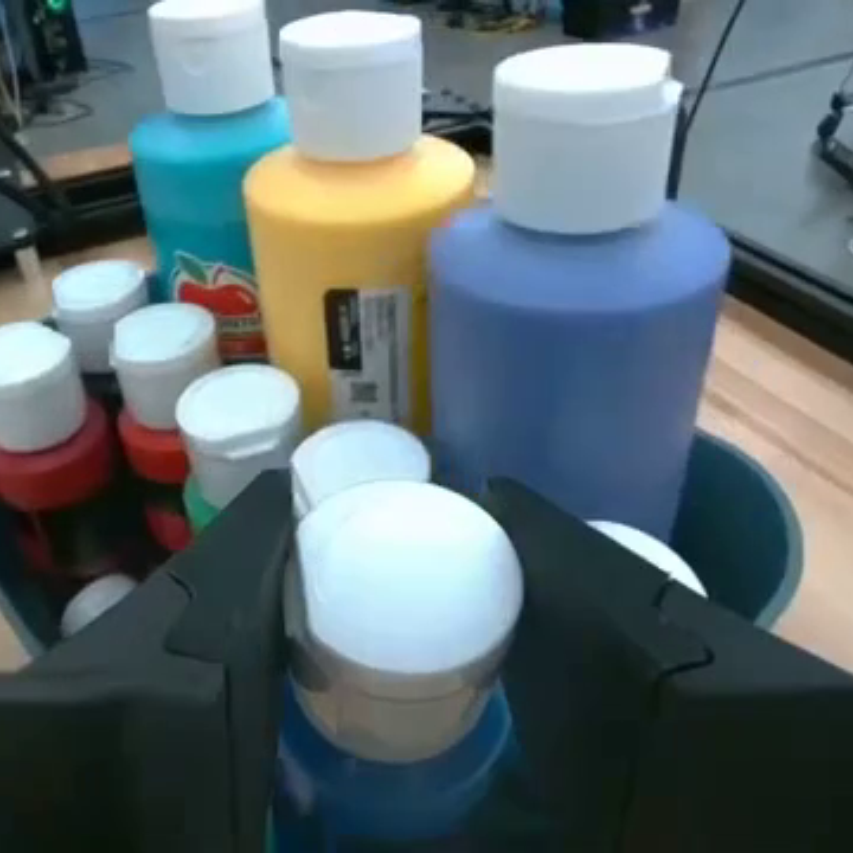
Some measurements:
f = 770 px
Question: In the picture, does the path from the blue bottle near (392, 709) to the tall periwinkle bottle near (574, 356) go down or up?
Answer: up

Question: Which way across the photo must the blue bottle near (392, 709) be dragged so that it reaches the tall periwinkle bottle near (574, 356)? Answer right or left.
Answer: right

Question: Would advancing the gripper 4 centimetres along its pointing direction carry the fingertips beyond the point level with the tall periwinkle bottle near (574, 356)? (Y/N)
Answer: Y

